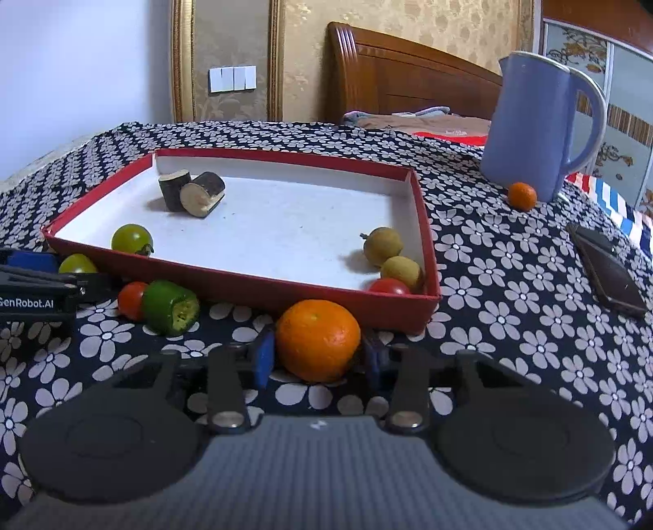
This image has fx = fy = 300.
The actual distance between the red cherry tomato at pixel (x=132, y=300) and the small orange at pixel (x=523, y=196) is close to 44.0 centimeters.
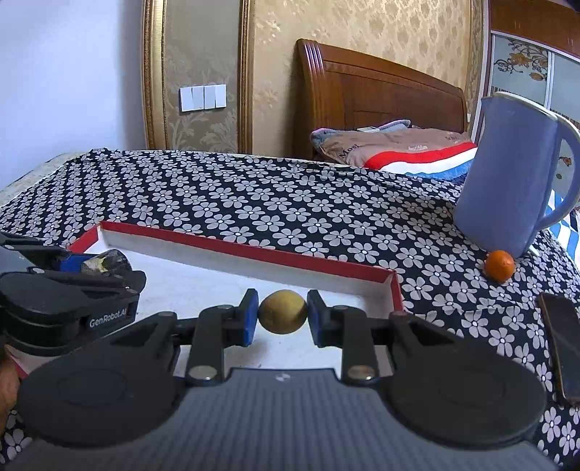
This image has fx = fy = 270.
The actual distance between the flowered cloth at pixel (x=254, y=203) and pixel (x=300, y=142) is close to 86.1 centimeters.
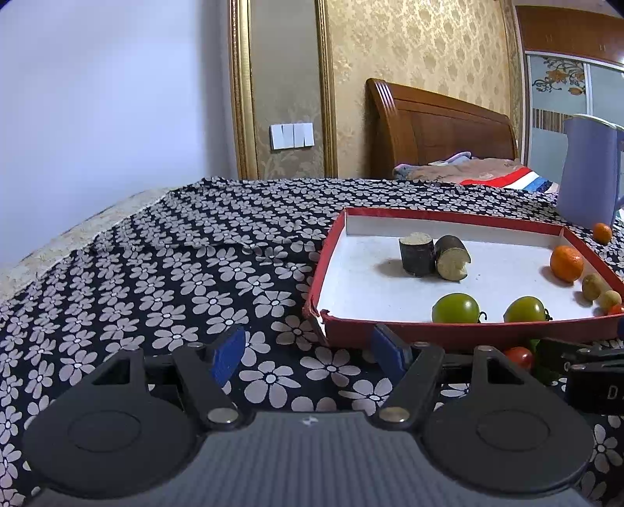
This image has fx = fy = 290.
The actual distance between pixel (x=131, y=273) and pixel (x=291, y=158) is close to 84.5 centimeters.
